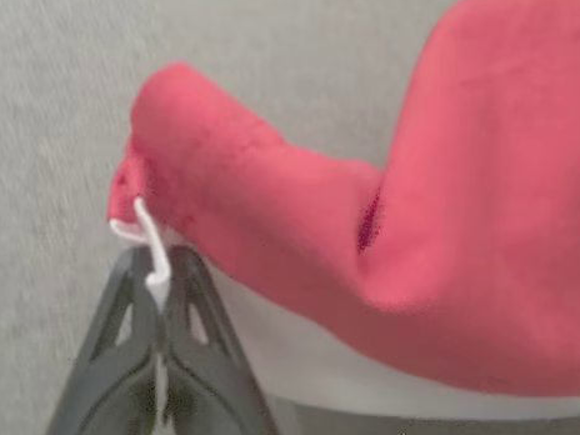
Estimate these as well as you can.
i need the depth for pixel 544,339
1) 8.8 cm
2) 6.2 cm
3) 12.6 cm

3) 12.6 cm

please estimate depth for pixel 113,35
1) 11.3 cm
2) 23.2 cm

2) 23.2 cm

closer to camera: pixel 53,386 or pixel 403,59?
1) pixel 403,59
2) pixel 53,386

2) pixel 53,386

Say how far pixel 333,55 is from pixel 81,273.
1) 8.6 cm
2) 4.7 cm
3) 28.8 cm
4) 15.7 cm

4) 15.7 cm

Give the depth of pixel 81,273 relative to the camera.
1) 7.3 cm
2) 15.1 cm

2) 15.1 cm

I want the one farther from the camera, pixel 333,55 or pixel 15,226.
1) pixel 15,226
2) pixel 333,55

2) pixel 333,55

